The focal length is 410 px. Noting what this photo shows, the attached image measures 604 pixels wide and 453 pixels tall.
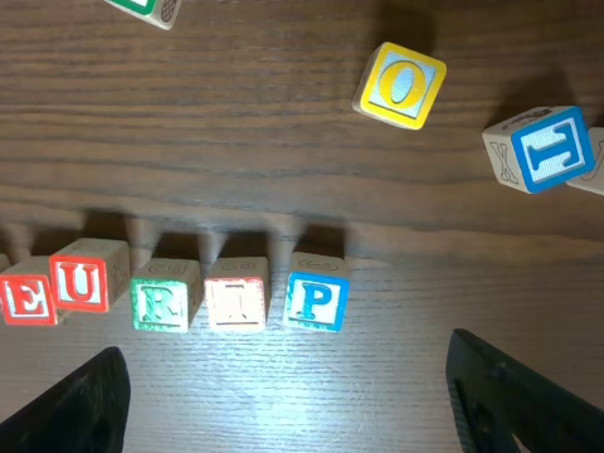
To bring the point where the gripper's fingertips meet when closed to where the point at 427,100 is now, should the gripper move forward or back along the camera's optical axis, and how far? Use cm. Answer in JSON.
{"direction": "forward", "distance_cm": 8.6}

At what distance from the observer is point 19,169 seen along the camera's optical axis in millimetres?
219

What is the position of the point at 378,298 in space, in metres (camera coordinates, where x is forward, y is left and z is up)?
(0.239, -0.043, -0.042)

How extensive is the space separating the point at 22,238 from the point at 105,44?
12.3 centimetres

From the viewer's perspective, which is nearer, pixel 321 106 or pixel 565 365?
pixel 321 106

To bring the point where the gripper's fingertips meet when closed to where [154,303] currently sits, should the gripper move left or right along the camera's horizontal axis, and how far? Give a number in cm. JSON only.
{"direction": "left", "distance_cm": 7.0}

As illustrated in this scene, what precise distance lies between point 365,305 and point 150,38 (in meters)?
0.18

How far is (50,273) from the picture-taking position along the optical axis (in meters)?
0.20

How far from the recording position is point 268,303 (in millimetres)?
229

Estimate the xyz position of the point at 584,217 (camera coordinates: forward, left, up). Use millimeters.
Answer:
(226, -150, 5)

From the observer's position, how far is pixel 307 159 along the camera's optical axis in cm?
21.8

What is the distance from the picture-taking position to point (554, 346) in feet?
0.81

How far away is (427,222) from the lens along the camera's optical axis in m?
0.23

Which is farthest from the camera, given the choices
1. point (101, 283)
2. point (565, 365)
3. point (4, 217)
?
point (565, 365)

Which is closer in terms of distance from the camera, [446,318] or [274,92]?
[274,92]

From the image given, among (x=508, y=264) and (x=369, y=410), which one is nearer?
(x=508, y=264)

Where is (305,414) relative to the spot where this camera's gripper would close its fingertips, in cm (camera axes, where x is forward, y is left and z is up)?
(16.6, -0.8, -8.5)

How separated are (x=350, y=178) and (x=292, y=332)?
0.10 meters

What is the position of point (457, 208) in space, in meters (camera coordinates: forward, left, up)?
(0.224, -0.083, 0.010)

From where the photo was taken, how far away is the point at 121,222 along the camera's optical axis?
22.7 cm

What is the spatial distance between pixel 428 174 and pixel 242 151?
99mm

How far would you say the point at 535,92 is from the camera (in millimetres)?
209

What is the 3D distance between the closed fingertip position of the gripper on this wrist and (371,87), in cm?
13.2

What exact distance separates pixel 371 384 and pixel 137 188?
182mm

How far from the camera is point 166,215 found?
0.23 meters

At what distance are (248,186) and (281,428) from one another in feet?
0.52

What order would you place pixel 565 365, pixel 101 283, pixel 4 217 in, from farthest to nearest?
pixel 565 365
pixel 4 217
pixel 101 283
